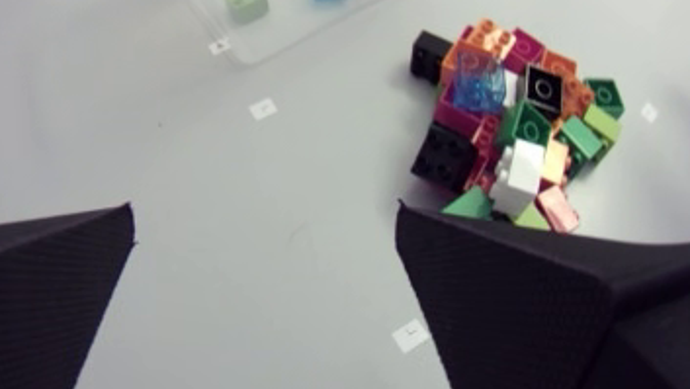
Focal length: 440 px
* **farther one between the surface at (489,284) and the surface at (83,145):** surface at (83,145)
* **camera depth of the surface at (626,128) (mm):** 322
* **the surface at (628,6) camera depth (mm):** 386
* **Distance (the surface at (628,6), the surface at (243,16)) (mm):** 410
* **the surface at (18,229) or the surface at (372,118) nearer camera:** surface at (18,229)
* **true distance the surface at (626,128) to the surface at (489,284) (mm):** 333
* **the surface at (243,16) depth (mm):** 299
